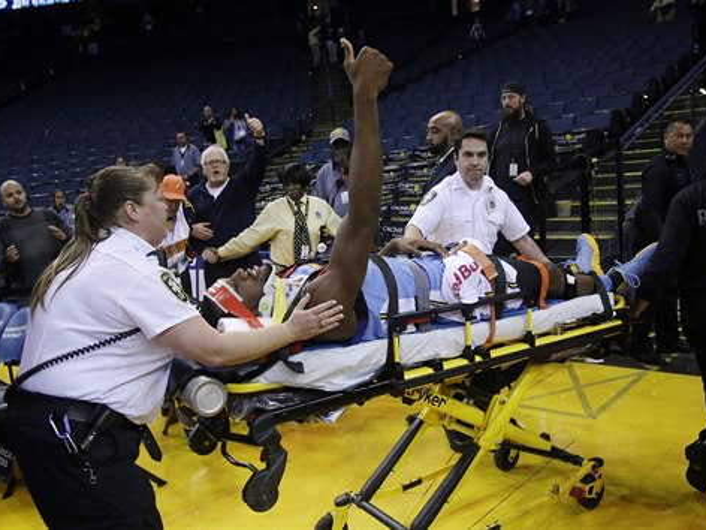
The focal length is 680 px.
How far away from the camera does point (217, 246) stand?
4.48 m

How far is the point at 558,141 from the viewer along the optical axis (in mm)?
8010

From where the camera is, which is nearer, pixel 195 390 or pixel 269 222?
pixel 195 390

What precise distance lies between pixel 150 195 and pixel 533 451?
2.29 m

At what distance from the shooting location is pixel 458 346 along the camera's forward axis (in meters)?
2.64

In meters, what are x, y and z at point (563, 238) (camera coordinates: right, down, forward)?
(2.04, -0.25, 6.56)

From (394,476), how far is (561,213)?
370cm

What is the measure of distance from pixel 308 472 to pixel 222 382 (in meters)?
1.81

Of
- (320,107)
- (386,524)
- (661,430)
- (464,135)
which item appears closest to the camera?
(386,524)

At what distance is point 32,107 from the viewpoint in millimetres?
19739

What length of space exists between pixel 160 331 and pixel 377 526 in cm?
178

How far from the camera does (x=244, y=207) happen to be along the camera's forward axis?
455cm

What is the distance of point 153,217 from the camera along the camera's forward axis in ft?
6.69

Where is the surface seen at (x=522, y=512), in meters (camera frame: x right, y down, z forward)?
(0.81, 1.18, 3.23)

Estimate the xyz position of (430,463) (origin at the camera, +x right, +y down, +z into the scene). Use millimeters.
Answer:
(438, 1127, 3854)

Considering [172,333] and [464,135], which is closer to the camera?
[172,333]

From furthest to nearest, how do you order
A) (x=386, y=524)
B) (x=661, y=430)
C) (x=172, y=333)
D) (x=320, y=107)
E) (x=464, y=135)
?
(x=320, y=107) → (x=661, y=430) → (x=464, y=135) → (x=386, y=524) → (x=172, y=333)

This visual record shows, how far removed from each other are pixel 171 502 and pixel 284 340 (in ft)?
6.57

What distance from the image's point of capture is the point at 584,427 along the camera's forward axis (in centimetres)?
416

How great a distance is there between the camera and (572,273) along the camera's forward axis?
3.22 m

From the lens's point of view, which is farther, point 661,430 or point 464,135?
point 661,430

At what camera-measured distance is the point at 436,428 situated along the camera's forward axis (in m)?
4.40

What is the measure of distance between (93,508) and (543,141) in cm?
386
